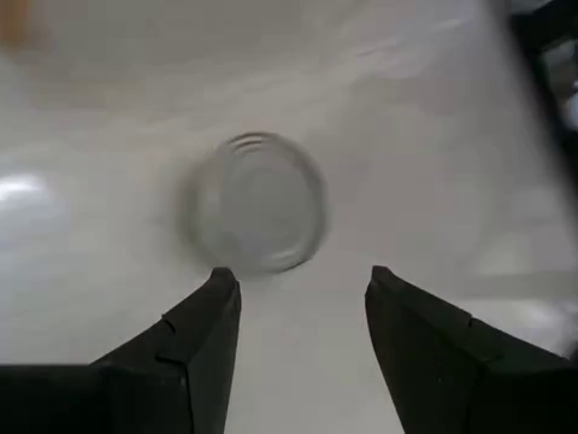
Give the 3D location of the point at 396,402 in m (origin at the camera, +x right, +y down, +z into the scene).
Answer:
(0.024, 0.041, 0.087)

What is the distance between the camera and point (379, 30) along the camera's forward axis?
0.391 m

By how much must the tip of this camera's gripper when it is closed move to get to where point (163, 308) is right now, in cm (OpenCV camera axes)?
(-7.8, 3.4, 11.6)

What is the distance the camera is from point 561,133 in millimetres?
563

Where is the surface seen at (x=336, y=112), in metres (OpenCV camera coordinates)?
(0.040, -0.089, 0.337)

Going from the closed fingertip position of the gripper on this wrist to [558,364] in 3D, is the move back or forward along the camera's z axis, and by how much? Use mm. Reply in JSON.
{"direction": "back", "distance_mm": 52}

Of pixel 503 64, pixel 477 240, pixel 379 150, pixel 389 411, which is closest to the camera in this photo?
pixel 389 411

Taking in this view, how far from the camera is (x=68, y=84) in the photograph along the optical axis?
21.7cm

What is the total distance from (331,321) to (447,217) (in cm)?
18.0

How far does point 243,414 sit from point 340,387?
80 mm

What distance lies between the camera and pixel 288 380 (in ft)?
0.863

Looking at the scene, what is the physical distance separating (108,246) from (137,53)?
0.412 feet

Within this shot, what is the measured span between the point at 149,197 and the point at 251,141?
8.6 centimetres

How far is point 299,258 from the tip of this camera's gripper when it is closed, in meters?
0.177

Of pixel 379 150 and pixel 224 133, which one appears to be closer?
pixel 224 133

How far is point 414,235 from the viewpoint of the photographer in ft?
1.194

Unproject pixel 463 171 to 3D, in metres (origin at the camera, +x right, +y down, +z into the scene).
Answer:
(0.185, -0.048, 0.427)

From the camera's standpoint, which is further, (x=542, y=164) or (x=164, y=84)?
(x=542, y=164)

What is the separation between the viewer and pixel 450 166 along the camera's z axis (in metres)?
0.416

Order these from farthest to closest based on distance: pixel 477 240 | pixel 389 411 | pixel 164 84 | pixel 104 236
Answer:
1. pixel 477 240
2. pixel 389 411
3. pixel 164 84
4. pixel 104 236

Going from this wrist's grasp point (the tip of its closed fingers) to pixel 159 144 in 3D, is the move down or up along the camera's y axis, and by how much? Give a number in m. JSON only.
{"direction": "up", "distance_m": 0.066}

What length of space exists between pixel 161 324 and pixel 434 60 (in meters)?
0.450

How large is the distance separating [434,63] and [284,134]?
0.234 meters

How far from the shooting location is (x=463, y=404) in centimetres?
6.2

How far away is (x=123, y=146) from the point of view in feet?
0.751

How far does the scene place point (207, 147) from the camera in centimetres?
26.1

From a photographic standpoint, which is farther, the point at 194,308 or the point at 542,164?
the point at 542,164
